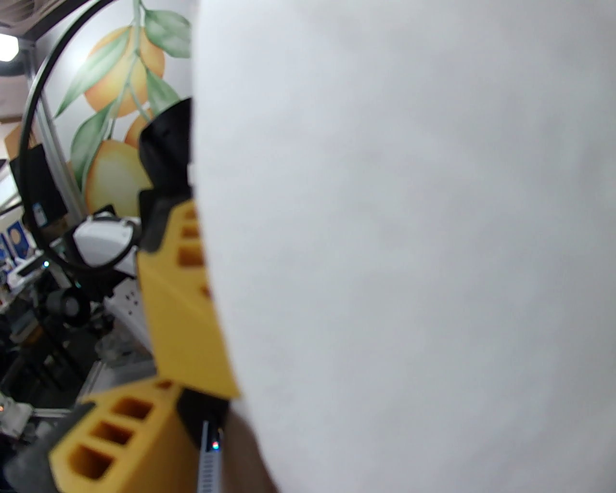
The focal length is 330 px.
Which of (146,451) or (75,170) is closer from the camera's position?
(146,451)

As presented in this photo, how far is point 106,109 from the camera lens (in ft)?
1.90

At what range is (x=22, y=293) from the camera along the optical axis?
2.61m

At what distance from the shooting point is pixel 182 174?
191 millimetres

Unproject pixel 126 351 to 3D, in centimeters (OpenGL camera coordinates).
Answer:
(-50.3, -36.6, -84.2)

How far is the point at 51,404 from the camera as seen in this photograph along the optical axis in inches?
71.98

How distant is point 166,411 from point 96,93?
2.388ft

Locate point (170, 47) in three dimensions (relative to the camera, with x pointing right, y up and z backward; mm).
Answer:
(-249, 386, -552)

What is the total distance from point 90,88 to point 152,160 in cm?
57.6

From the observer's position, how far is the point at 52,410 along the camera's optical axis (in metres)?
0.60

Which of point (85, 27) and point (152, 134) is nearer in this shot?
point (152, 134)

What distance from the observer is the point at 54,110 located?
55.4 cm

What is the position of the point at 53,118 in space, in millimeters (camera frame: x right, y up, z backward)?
(-563, 272, -560)

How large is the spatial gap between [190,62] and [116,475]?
685 mm

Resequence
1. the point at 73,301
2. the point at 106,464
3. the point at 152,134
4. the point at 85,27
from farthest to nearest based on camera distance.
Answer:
1. the point at 73,301
2. the point at 85,27
3. the point at 152,134
4. the point at 106,464

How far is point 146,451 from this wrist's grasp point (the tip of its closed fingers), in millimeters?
52

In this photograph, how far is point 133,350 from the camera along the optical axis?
84.2 centimetres

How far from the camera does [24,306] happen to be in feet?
7.42

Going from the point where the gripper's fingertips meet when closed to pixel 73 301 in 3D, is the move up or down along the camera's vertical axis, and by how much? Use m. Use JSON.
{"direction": "down", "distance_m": 0.163}

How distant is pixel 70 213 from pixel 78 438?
2.452ft

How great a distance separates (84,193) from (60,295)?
0.37 m

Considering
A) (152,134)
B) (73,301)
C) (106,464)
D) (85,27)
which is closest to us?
(106,464)

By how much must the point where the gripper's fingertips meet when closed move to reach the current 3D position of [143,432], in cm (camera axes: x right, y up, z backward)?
(-3.4, 0.6, 3.7)

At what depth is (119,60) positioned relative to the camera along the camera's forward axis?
54.4cm

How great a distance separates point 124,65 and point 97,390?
848 mm

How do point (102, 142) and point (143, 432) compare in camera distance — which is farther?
point (102, 142)

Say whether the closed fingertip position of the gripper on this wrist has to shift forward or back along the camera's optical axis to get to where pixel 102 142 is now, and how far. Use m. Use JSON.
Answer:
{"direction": "forward", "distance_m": 0.514}
